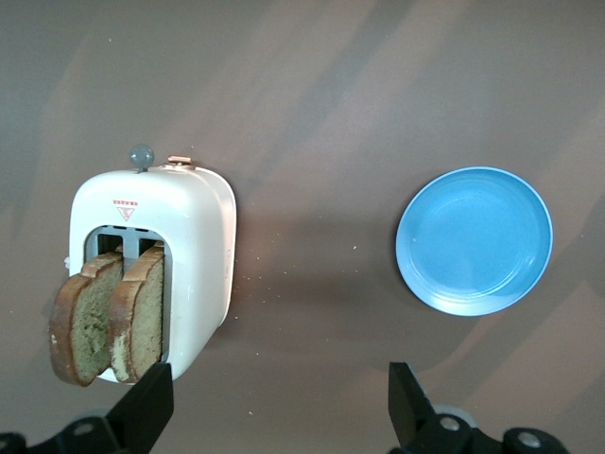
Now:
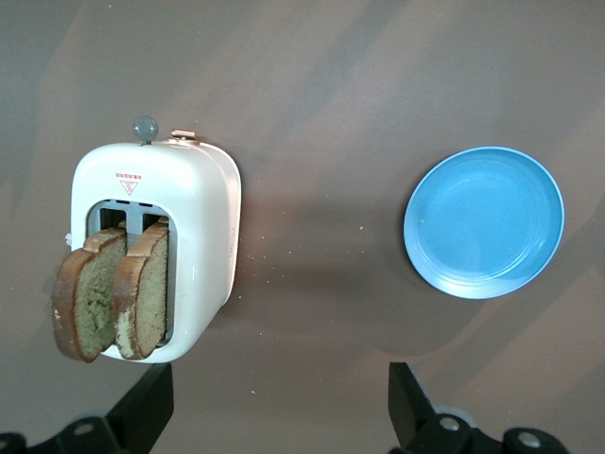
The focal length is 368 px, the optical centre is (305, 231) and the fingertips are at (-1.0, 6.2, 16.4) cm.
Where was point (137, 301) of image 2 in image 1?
[132, 324]
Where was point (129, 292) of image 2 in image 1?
[125, 316]
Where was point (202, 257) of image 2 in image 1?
[197, 280]
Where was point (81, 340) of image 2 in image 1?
[77, 364]
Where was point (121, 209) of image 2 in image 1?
[118, 234]
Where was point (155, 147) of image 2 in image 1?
[151, 174]
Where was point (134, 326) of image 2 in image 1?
[129, 350]
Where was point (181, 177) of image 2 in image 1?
[175, 203]
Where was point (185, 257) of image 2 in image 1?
[180, 280]
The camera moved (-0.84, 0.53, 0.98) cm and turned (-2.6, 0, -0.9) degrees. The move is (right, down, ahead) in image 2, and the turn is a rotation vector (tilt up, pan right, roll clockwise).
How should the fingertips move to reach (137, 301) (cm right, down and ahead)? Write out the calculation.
Same point in image 1: (132, 324)
Lens distortion: small
Without the rotation = (132, 324) rotated by (2.6, 0, 0.9) degrees = (132, 304)
Disparity in x = 132 − 137 = -5 px, too small to triangulate
Estimated depth ≈ 28.9 cm
Right of the camera ≈ -13.4 cm
Down from the camera ≈ 5.5 cm
Offset = (right, down, depth) − fingertips = (-13.4, 5.5, 28.9) − (-1.0, 6.2, 16.4) = (-12.4, -0.7, 12.5) cm
Would the fingertips close on that exact spot? no
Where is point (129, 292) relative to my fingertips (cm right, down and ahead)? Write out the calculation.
Same point in image 1: (125, 316)
Lens distortion: small
Without the rotation = (125, 316) rotated by (2.6, 0, 0.9) degrees = (125, 296)
Disparity in x = 125 − 129 = -4 px, too small to triangulate
Estimated depth ≈ 28.4 cm
Right of the camera = (x − centre x) × depth / focal length = (129 − 305) × 28.4 / 368 = -13.6 cm
Down from the camera = (y − centre y) × depth / focal length = (292 − 231) × 28.4 / 368 = 4.7 cm
Offset = (right, down, depth) − fingertips = (-13.6, 4.7, 28.4) − (-1.0, 6.2, 16.4) = (-12.6, -1.5, 12.0) cm
Would the fingertips close on that exact spot? no
